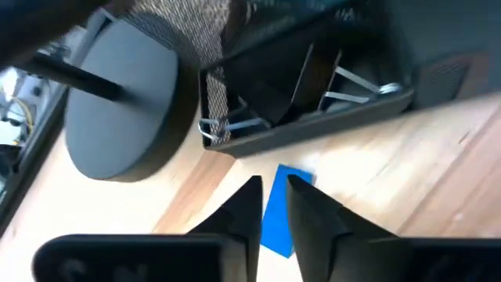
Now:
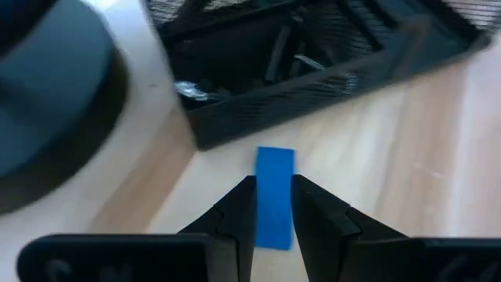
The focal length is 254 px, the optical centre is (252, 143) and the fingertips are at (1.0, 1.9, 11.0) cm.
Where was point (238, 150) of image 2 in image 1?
[265, 162]
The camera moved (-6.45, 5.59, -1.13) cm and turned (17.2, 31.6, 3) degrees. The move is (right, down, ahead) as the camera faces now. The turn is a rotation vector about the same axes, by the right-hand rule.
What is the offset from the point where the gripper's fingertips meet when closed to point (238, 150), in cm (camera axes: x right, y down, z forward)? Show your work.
Same point in image 1: (265, 162)
Lens distortion: small
Corrected for the turn = (265, 162) rotated by (-17.2, -31.6, -3) degrees = (110, 257)
Disparity in x = 110 − 238 = -128 px
Pixels from centre = 110 − 252 = -142 px
Depth = (focal length × move right − pixels from centre × move ahead) ÷ disparity = (254 × (-6.45) − (-142) × (-1.13)) ÷ (-128) = (-1638.3 − 160.46) ÷ (-128) = -1798.76 ÷ (-128) = 14.1 cm
Right of the camera = (x − centre x) × depth ÷ focal length = (238 − 252) × 14.1 ÷ 254 = -0.8 cm
Down from the camera = (y − centre y) × depth ÷ focal length = (150 − 143) × 14.1 ÷ 254 = 0.4 cm
From the fingertips = (right, down, depth) − fingertips = (-0.8, 0.4, 14.1) − (1.0, 1.9, 11.0) = (-1.8, -1.5, 3.1) cm
Would closing now pinch that exact spot? no
